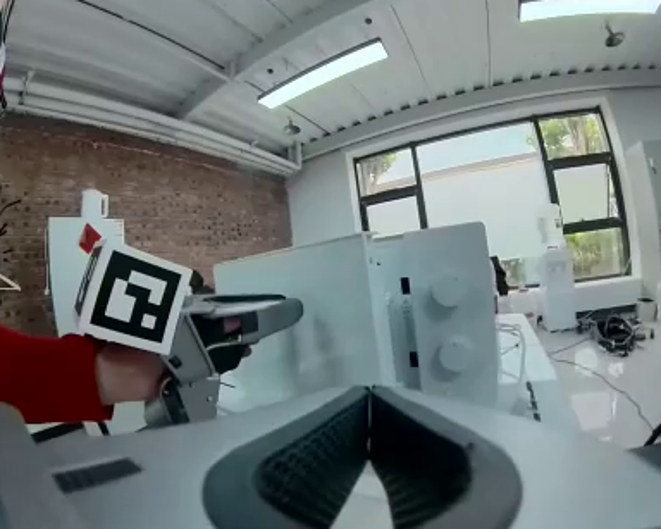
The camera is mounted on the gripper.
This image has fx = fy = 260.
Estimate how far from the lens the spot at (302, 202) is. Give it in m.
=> 3.943 meters
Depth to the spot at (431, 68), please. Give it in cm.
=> 212.1 centimeters
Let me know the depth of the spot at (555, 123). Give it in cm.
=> 225.6 centimeters
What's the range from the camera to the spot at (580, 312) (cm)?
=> 196.1 centimeters
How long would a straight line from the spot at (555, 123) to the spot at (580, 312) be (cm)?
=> 232.2 centimeters
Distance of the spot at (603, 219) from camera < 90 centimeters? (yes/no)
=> no
